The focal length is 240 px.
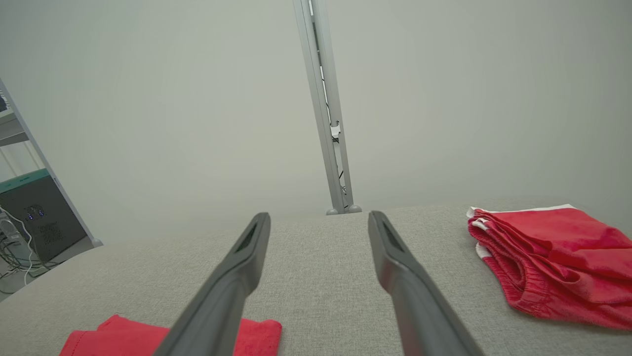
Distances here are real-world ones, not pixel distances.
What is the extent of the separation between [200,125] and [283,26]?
0.36 metres

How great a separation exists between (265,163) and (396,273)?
0.70 metres

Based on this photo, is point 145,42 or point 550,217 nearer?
point 550,217

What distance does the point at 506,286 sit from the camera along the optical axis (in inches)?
9.25

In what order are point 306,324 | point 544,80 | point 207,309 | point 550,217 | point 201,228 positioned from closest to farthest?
point 207,309 → point 306,324 → point 550,217 → point 544,80 → point 201,228

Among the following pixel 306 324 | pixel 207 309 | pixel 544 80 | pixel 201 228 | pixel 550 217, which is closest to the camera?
pixel 207 309

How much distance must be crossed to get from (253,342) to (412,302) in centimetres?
21.3

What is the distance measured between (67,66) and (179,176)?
43.7 cm

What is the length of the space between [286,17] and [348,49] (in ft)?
0.55

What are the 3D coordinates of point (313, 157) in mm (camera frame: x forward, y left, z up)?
(718, 5, 120)

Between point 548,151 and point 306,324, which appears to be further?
point 548,151

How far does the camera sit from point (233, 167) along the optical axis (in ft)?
2.50

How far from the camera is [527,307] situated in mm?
202

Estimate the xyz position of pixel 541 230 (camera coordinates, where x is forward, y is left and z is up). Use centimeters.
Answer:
(26.4, -25.3, -3.5)

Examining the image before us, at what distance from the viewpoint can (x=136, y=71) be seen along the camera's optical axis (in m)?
0.67

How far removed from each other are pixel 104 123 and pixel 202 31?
43.9 centimetres

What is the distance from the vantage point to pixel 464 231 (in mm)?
340

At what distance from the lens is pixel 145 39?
2.055 ft

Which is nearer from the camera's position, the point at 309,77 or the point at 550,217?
the point at 550,217

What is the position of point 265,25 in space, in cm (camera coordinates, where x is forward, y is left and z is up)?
(59.1, 12.2, 42.8)

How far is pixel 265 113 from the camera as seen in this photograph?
682 mm

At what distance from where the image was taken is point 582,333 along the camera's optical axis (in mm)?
188

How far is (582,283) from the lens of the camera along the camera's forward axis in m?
0.18
